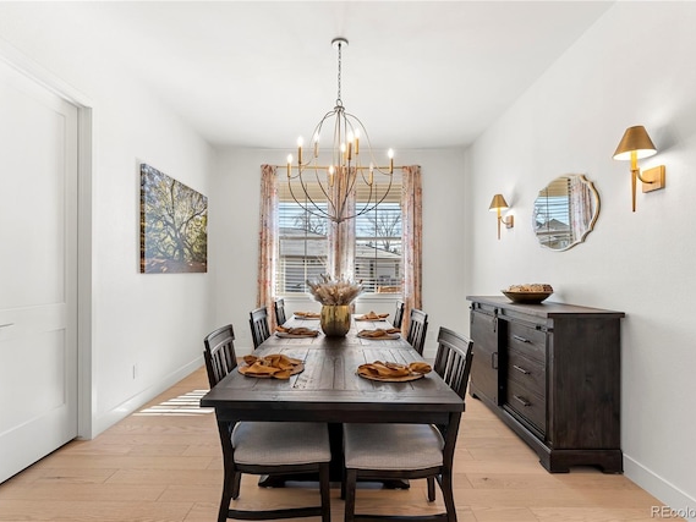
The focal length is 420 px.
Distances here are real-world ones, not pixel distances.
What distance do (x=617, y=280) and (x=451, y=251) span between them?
10.2 ft

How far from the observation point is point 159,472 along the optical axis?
8.02 feet

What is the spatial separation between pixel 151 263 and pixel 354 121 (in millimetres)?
2475

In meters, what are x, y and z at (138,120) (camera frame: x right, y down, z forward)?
(-1.78, -1.19, 3.53)

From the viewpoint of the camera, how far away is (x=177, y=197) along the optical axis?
4.28 meters

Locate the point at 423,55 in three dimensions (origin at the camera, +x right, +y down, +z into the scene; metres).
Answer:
(0.56, -1.51, 3.11)

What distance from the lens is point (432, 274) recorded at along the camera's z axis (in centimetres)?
561

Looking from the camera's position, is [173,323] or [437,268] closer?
[173,323]

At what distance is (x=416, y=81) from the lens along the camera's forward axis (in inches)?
140

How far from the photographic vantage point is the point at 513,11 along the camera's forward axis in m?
2.60

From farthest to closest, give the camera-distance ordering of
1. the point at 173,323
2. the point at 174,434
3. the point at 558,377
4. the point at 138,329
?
the point at 173,323
the point at 138,329
the point at 174,434
the point at 558,377

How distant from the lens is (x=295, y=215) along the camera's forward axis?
5.63 metres

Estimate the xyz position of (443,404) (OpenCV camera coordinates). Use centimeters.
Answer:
(36, 54, 159)

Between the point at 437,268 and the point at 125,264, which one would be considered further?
the point at 437,268

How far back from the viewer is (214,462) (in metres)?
2.57

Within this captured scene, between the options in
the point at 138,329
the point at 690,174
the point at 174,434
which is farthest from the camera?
the point at 138,329

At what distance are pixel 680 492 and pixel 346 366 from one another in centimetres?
173

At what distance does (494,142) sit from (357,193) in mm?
1788

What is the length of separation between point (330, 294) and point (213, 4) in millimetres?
1897

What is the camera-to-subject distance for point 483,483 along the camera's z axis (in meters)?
2.38

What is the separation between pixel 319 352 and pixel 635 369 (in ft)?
5.84

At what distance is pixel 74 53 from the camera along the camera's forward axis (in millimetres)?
2680

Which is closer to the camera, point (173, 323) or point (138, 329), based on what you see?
point (138, 329)
